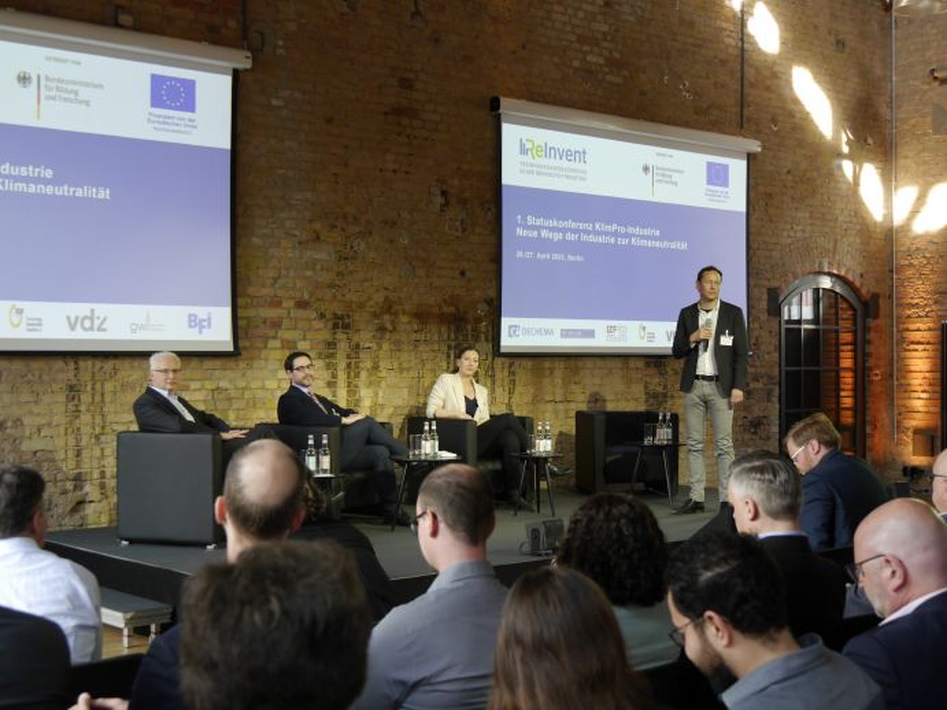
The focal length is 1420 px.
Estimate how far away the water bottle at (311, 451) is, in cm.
822.0
